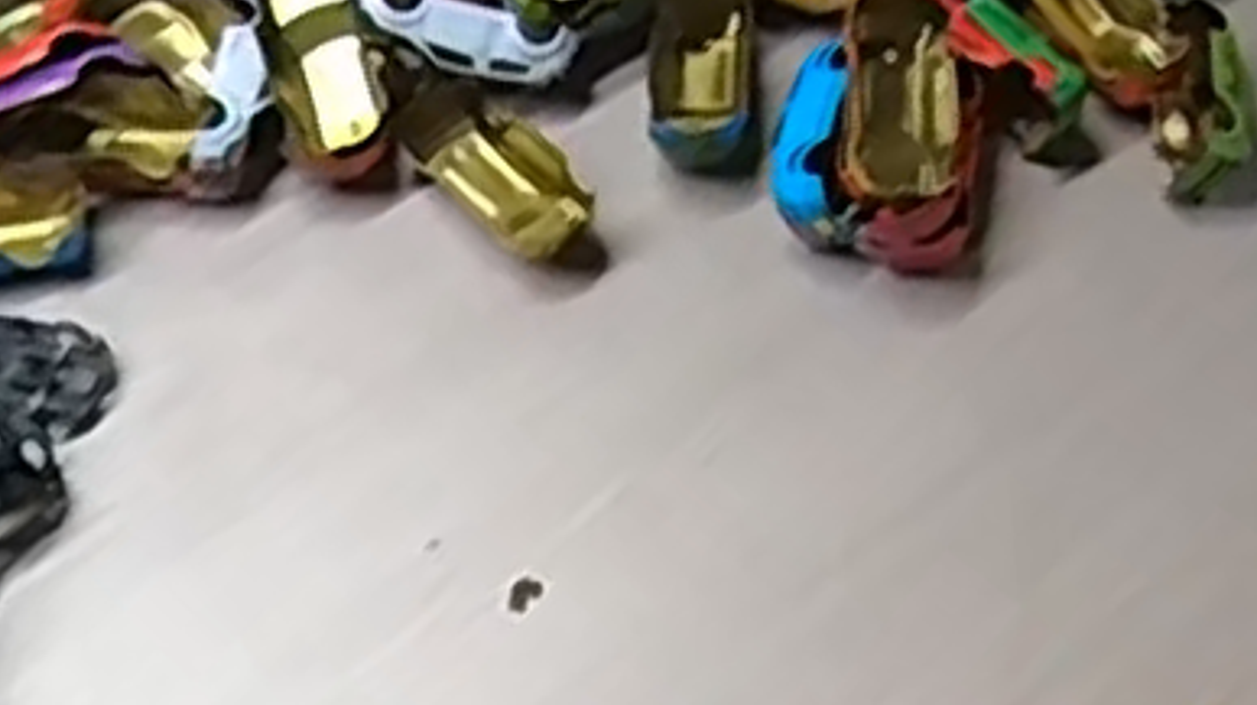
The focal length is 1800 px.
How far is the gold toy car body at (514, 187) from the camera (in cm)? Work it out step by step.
Endpoints: (414, 92), (605, 266)
Real span ~ 7.2 cm
Span in pixels = sqrt((605 - 414)**2 + (266 - 92)**2) = 258 px
Distance = focal length * real span / span in pixels = 1800 * 7.2 / 258 = 50.2 cm
